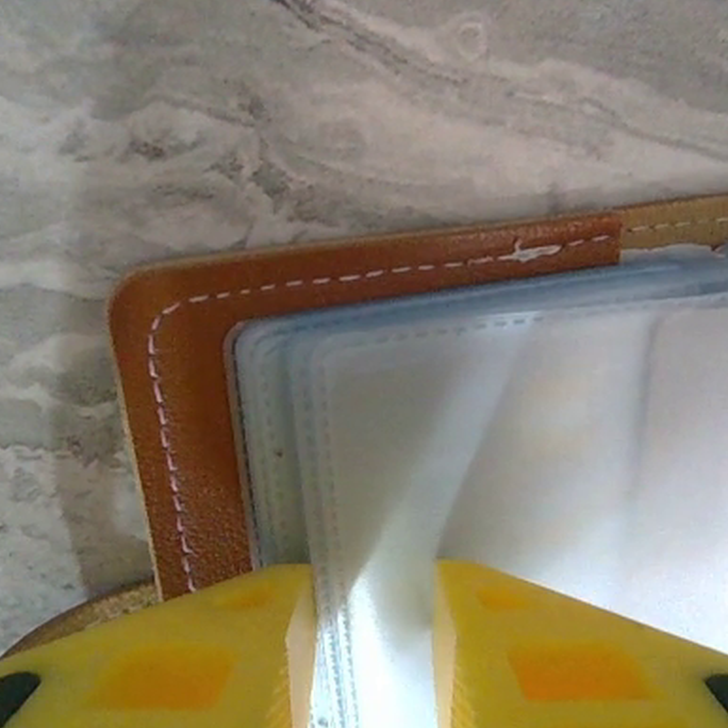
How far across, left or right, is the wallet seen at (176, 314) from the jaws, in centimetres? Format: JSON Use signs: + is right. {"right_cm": -2.0}
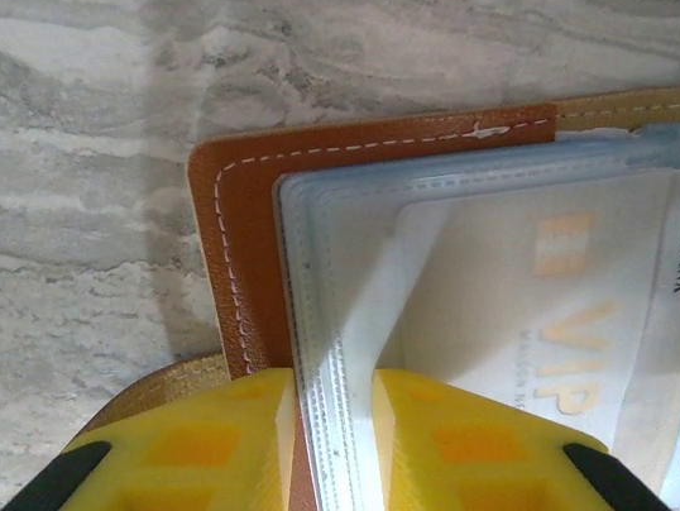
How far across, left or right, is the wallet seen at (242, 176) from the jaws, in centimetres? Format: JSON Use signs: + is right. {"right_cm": -1.4}
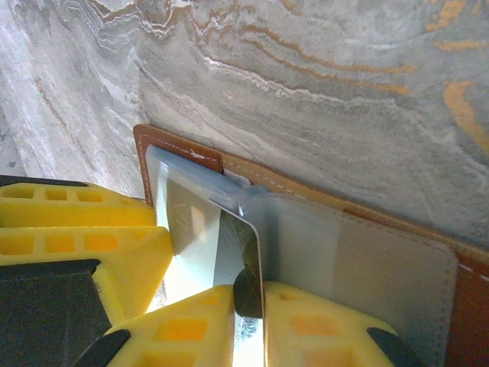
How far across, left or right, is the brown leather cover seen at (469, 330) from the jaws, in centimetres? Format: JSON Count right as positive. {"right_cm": 4.0}
